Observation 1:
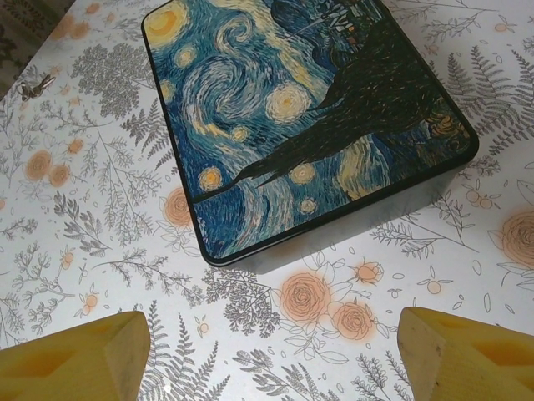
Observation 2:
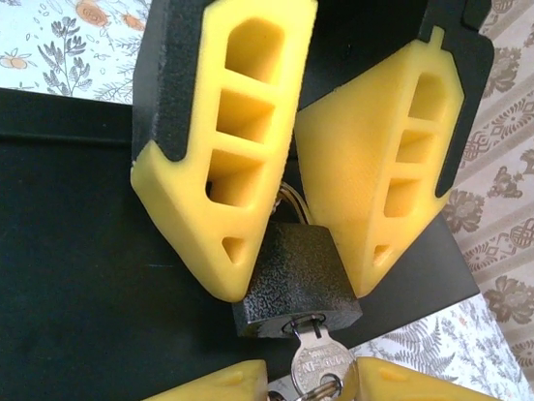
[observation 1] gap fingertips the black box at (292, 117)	154 mm
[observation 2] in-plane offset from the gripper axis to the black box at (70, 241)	57 mm left, then 32 mm up
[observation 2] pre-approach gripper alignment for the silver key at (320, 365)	2 mm right, then 9 mm up
